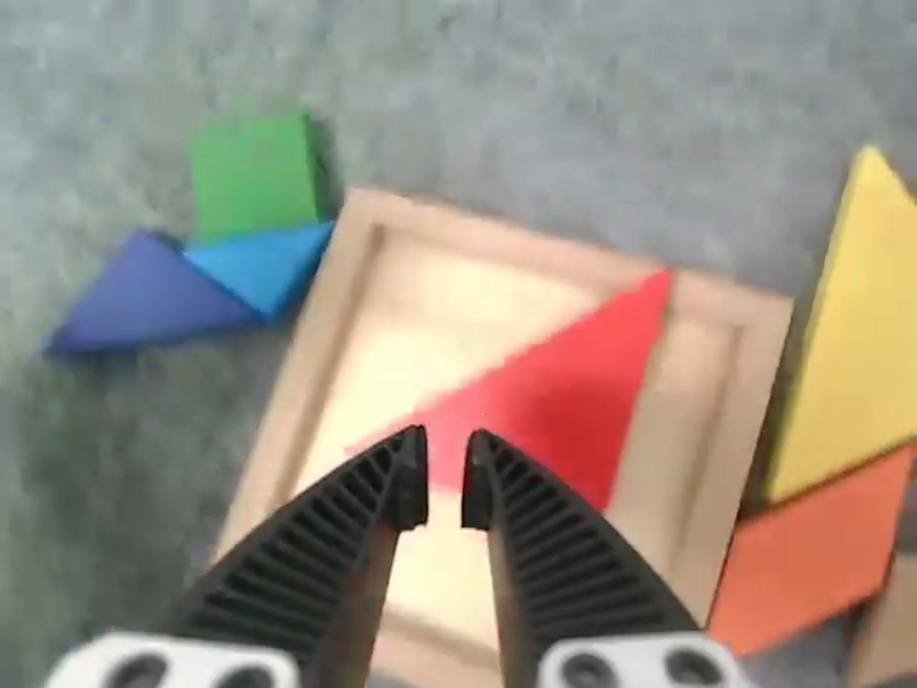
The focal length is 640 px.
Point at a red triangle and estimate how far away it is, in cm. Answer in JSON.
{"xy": [552, 394], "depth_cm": 16.5}
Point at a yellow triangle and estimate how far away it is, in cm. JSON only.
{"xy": [847, 359], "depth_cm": 15.6}
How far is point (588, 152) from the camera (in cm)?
18.1
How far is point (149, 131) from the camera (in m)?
0.201
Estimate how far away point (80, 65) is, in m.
0.209
